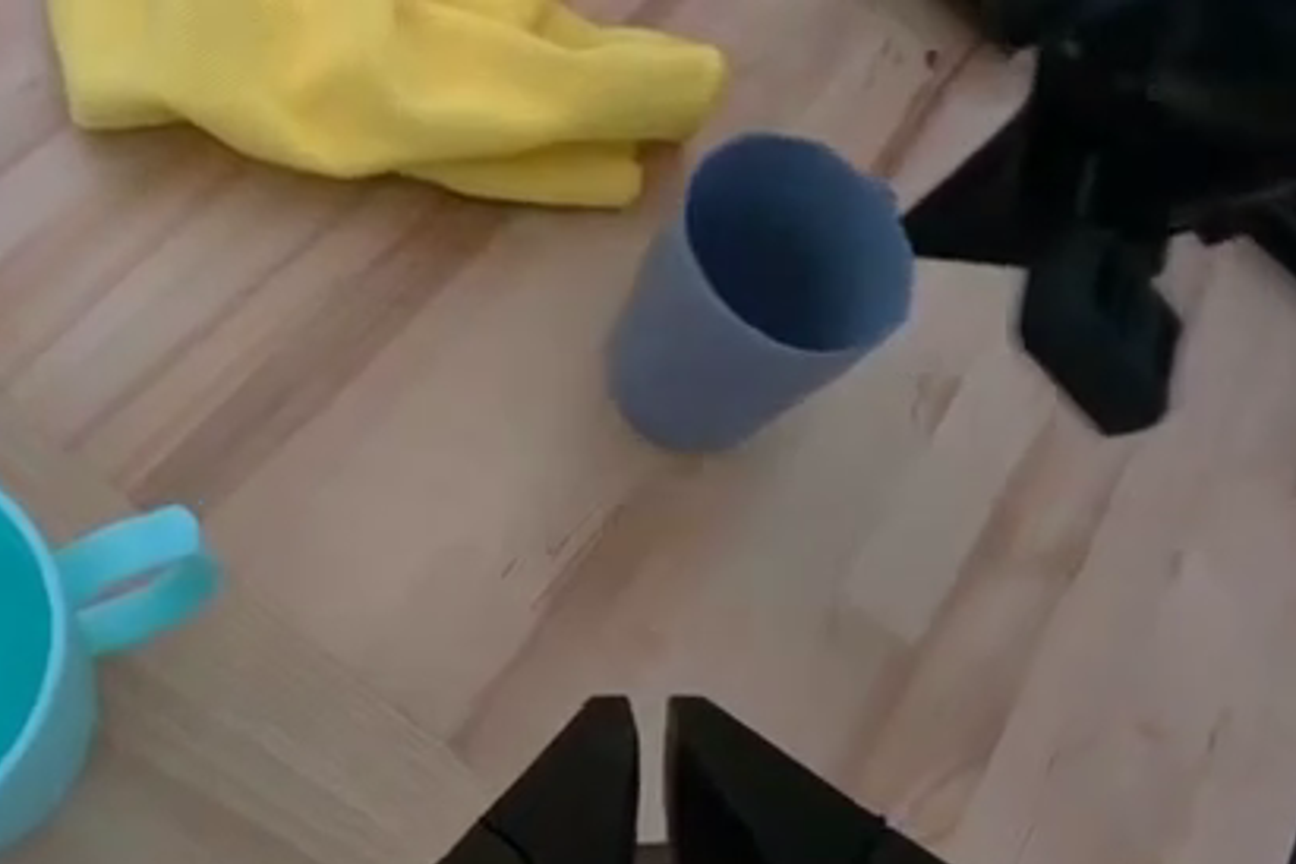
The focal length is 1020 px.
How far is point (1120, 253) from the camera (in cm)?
27.7
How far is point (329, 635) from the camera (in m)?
0.359
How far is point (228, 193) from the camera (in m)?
0.394
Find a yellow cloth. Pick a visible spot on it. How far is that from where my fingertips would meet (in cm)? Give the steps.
Where the fingertips would meet: pixel (654, 757), depth ~ 11.0 cm
Yellow cloth: pixel (493, 96), depth ~ 39.1 cm
Forward = object depth - fingertip depth = 39.1 - 11.0 = 28.1 cm
Right of the fingertips ~ -3.5 cm
Down from the fingertips ~ -20.5 cm
Distance = sqrt(forward**2 + right**2 + down**2) = sqrt(28.1**2 + (-3.5)**2 + (-20.5)**2) = 35.0 cm
